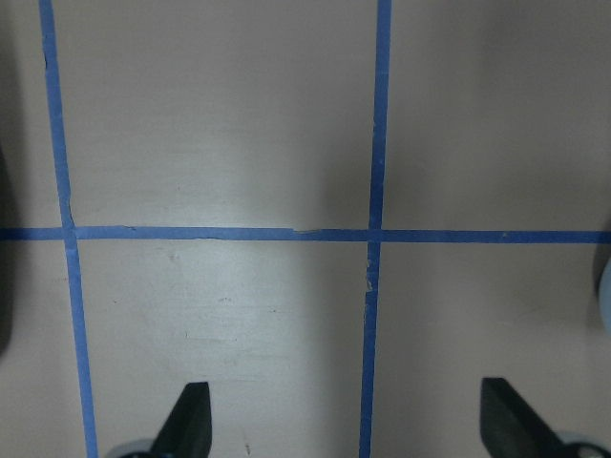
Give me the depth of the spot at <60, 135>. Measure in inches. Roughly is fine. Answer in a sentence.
Along the camera's viewing axis, the spot at <60, 135> is 13 in out.
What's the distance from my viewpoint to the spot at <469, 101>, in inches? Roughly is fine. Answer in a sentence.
The spot at <469, 101> sits 13 in from the camera.
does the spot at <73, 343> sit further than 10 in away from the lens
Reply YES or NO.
YES.
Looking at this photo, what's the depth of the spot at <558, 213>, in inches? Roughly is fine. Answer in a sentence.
The distance from the camera to the spot at <558, 213> is 13 in.
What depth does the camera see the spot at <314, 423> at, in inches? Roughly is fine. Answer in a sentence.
Measured from the camera, the spot at <314, 423> is 15 in away.
